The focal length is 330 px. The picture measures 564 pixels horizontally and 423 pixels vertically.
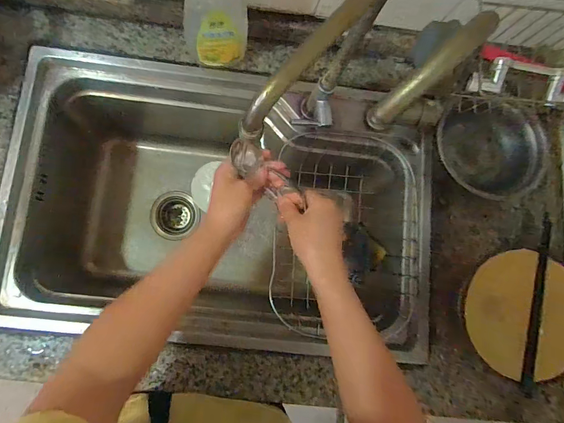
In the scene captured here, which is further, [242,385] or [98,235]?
[98,235]

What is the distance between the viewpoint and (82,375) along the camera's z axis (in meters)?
0.28

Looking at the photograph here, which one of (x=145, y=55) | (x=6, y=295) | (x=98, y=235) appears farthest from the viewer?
(x=98, y=235)

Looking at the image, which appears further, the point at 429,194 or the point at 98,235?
the point at 98,235

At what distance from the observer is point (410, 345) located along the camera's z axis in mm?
554

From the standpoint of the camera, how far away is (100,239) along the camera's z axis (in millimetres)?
705

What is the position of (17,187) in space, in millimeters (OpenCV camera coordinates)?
(-418, -38, 480)

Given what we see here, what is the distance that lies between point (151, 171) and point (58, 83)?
0.857 ft

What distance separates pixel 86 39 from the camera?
533 millimetres

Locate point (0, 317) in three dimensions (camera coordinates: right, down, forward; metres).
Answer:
(-0.416, 0.157, 0.446)

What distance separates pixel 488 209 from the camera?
24.41 inches

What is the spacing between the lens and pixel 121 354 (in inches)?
12.09

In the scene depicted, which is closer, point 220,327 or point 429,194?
point 220,327

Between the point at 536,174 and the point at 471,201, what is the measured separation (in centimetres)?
11.4

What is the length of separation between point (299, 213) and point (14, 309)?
0.45 metres

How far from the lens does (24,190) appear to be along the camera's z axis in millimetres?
485

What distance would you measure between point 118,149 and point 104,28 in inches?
10.19

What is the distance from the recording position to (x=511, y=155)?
61.9 centimetres

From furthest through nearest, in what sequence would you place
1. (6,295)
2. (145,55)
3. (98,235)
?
(98,235) > (145,55) > (6,295)

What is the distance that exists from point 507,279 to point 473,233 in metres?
0.12

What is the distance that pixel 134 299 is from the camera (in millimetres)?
328

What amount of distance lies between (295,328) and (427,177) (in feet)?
1.12

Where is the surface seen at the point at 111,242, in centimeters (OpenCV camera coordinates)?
(-39.6, 7.1, 72.7)
